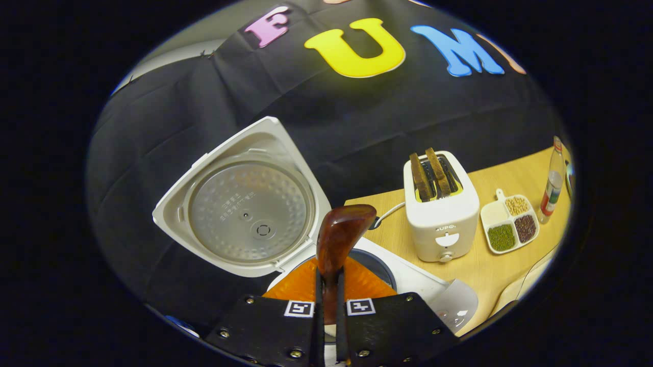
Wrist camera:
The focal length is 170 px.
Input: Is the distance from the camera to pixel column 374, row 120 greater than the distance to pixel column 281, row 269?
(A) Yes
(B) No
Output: A
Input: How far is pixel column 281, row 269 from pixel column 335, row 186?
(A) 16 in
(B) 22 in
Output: B
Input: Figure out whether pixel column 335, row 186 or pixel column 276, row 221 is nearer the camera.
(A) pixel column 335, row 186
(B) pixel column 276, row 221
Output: B
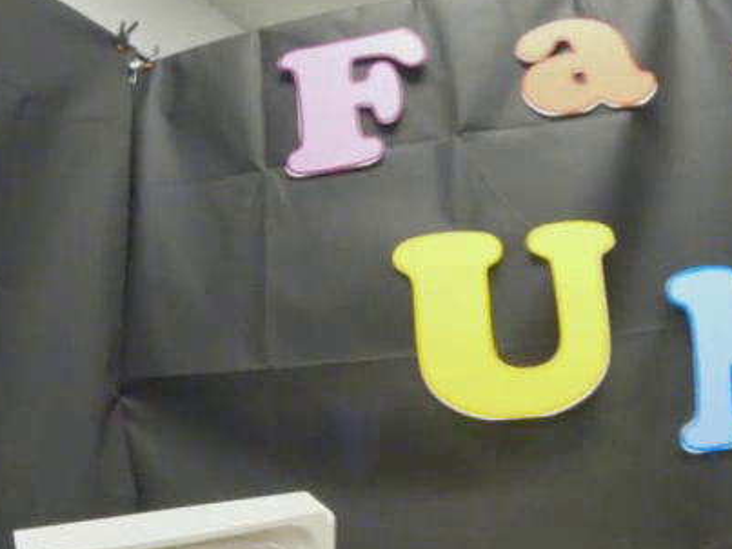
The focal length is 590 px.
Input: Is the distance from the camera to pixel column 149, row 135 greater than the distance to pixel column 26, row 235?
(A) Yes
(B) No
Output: A
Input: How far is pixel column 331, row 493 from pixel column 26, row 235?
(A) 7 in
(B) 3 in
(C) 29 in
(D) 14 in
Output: C
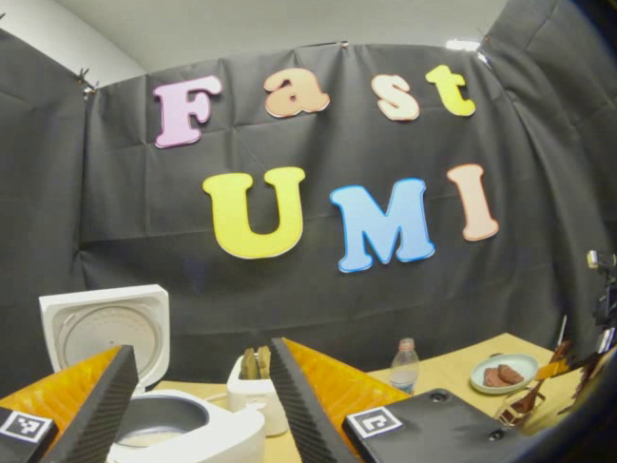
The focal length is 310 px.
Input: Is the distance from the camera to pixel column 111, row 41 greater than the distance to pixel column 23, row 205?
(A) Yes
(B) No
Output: A
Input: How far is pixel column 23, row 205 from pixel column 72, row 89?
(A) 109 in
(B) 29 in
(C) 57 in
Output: B
